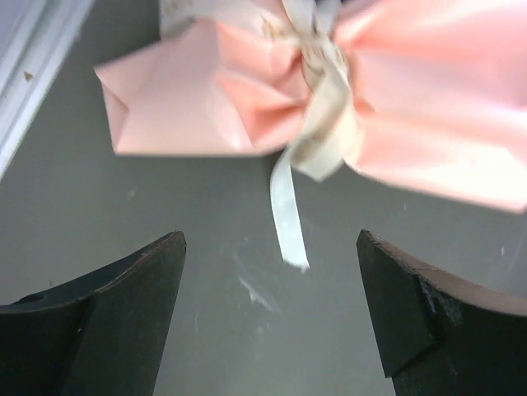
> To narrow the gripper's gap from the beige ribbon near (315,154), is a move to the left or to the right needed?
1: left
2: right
2
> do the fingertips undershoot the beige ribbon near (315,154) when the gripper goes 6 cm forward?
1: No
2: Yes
2
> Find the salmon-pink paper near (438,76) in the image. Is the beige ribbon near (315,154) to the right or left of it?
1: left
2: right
1
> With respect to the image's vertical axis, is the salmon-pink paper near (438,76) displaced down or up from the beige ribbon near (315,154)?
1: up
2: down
1
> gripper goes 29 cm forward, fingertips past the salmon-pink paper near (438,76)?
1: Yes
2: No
1
